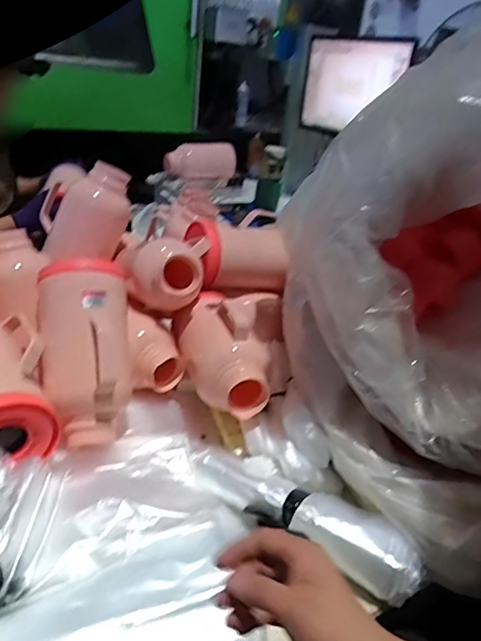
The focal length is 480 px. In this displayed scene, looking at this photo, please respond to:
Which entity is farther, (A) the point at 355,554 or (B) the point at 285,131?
(B) the point at 285,131

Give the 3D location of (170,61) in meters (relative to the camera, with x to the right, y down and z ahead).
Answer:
(-0.280, -1.044, 1.932)

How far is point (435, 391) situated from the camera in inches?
24.29

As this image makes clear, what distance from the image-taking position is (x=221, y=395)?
722 millimetres

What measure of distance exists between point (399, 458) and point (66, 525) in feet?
1.503

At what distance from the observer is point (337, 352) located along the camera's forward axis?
63.6cm

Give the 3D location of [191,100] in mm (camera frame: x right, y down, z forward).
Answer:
(-209, -930, 2031)

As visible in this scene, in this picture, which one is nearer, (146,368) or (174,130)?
(146,368)

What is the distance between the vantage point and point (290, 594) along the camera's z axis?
354mm

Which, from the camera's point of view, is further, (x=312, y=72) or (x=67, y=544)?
(x=312, y=72)

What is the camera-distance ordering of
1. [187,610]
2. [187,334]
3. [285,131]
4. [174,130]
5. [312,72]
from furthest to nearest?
1. [174,130]
2. [285,131]
3. [312,72]
4. [187,334]
5. [187,610]

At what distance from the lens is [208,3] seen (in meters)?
1.925

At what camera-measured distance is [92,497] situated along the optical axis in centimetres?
61.4

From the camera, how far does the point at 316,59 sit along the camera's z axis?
5.303 feet

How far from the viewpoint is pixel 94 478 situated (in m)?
0.628

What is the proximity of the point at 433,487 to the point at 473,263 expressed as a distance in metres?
0.396

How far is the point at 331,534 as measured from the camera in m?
0.598

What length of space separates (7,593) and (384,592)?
427mm

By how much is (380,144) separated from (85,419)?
518 millimetres

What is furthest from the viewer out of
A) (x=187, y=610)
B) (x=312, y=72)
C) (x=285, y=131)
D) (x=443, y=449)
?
(x=285, y=131)

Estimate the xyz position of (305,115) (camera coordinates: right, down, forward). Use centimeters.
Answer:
(23.0, -72.7, 170.3)

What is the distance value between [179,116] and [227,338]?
5.160 feet

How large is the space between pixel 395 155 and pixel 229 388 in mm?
385
